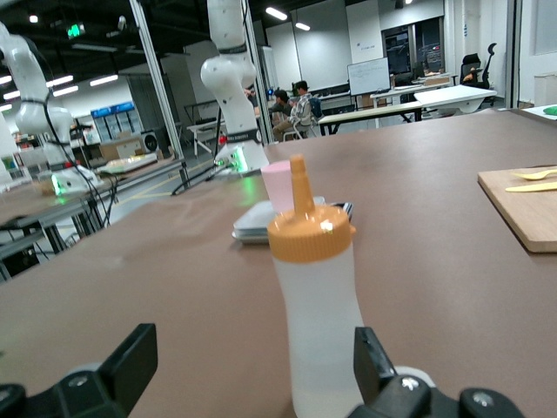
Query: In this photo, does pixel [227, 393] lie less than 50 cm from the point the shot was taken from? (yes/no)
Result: Yes.
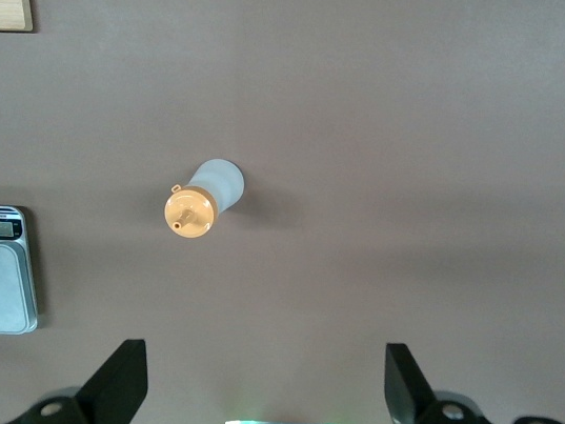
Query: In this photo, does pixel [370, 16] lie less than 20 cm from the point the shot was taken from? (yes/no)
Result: No.
